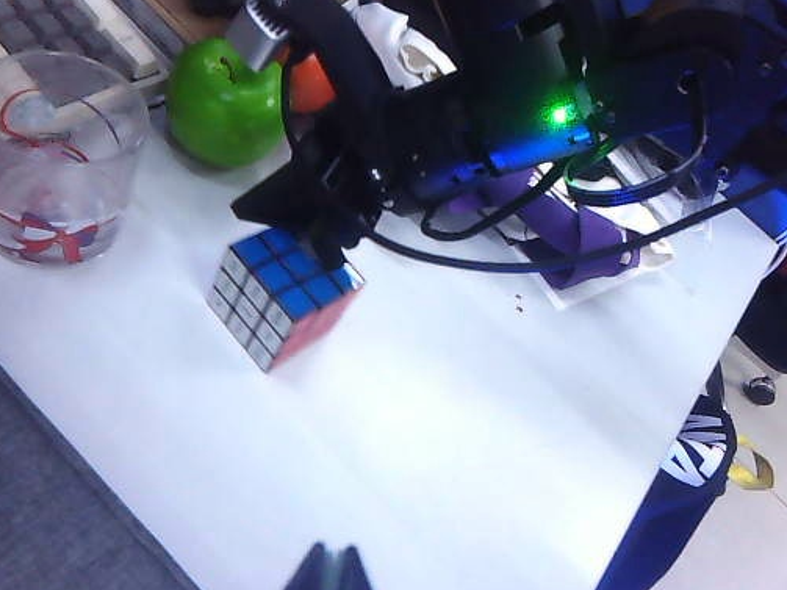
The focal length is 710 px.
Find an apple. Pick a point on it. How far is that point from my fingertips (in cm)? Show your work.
Where the fingertips would meet: at (333, 555), depth ≈ 9.5 cm
Apple: at (224, 105), depth ≈ 43.7 cm
Ahead = object depth − fingertip depth = 43.7 − 9.5 = 34.2 cm
Right of the fingertips ≈ -10.0 cm
Down from the fingertips ≈ -14.0 cm
Total distance = √(ahead² + right² + down²) = √(34.2² + (-10.0)² + (-14.0)²) = 38.3 cm
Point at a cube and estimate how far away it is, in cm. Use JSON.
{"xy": [273, 293], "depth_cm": 37.2}
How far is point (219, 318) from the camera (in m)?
0.419
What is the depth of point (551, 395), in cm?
49.7
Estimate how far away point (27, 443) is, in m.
0.316
